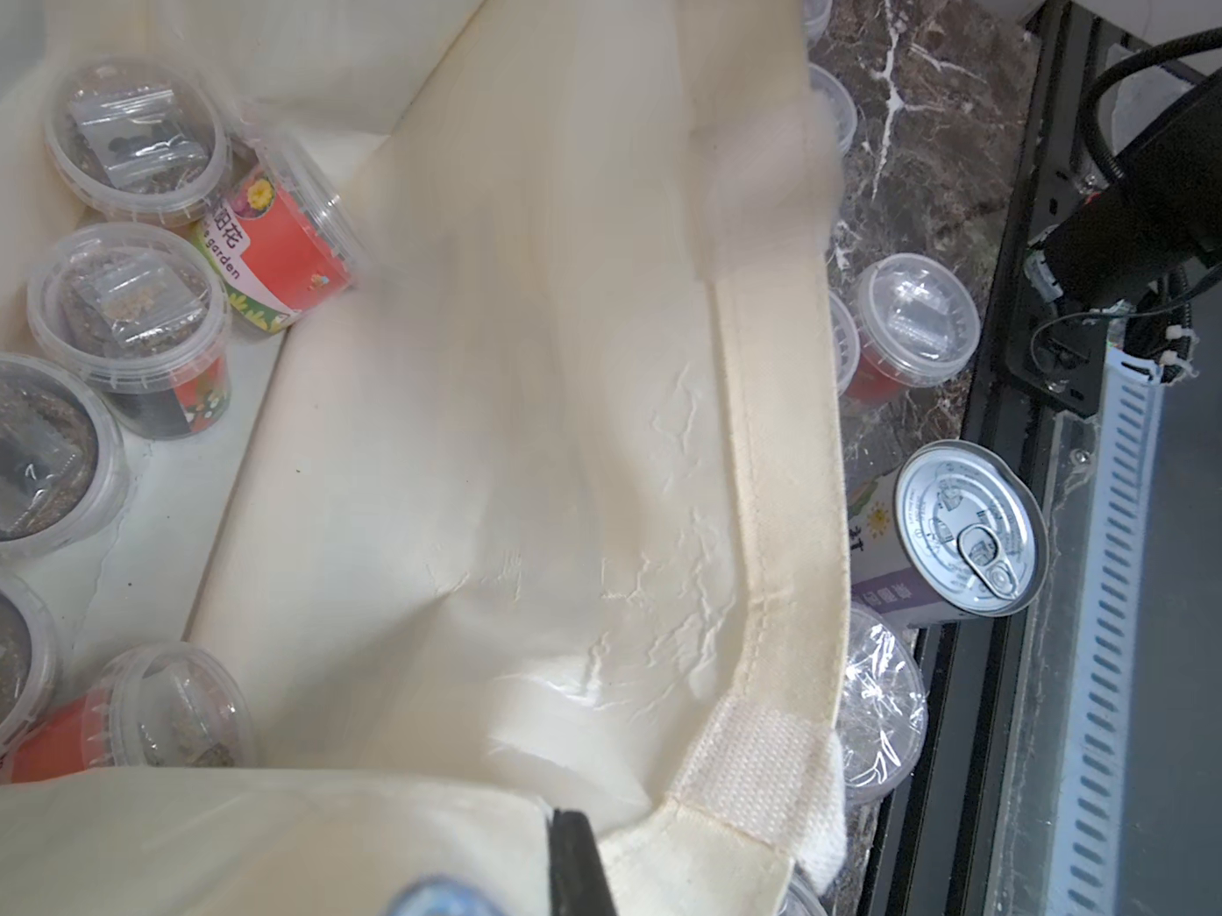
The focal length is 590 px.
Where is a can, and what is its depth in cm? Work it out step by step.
Position in the image: (948, 550)
Endpoints: (934, 442), (956, 620)
Apparent size = sqrt((956 - 934)^2 + (620 - 442)^2) = 179 px
True size ≈ 7.4 cm
Depth = focal length * true size / apparent size = 590 * 7.4 / 179 = 24.4 cm
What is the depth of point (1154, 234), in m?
0.34
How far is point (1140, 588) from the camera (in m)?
0.36
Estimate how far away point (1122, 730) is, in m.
0.33
